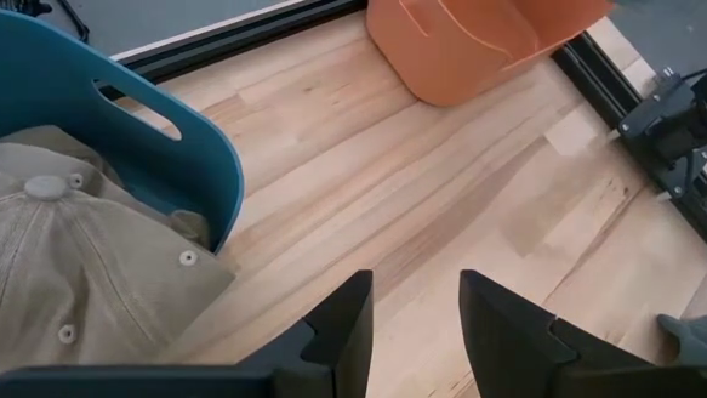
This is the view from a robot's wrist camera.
Input: How far left or right of the fingertips is the beige cap at pixel <77, 244> (cm)?
Output: Approximately 16 cm left.
Input: How far must the jaws travel forward to reach the level of the beige cap at pixel <77, 244> (cm)?
Output: Still 8 cm.
